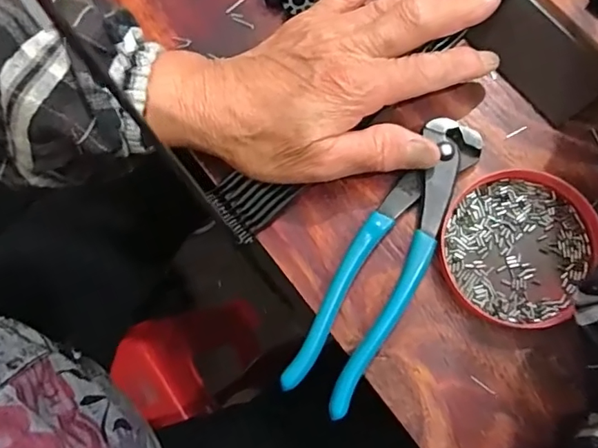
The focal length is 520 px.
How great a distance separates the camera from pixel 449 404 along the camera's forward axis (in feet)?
0.85

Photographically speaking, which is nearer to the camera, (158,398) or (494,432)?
(494,432)

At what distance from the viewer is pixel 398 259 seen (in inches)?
10.90

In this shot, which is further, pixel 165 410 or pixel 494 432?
pixel 165 410

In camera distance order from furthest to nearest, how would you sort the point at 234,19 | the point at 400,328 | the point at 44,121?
the point at 234,19, the point at 400,328, the point at 44,121

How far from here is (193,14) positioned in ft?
1.06

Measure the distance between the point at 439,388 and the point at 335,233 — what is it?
97mm

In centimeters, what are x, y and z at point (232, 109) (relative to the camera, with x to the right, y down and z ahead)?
(-3.3, -5.7, 25.9)

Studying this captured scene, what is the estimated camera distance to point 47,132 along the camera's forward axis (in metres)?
0.24

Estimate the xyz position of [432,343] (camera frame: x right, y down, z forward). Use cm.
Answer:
(7.0, 6.2, 26.5)

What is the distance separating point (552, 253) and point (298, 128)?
148 millimetres

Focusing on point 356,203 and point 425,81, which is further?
point 356,203

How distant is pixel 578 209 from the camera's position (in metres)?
0.26

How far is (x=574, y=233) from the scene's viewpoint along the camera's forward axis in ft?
0.87

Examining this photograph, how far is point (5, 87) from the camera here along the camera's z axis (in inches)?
9.24

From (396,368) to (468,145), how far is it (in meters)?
0.12

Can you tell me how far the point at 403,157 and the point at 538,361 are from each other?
0.12m

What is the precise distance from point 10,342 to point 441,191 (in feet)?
0.72

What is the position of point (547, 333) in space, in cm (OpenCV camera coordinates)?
(12.8, 5.7, 25.7)

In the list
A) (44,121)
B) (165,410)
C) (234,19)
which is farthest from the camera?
(165,410)

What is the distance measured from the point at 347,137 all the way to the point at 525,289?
121mm

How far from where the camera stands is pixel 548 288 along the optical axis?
0.856 feet

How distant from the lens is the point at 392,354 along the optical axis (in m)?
0.27
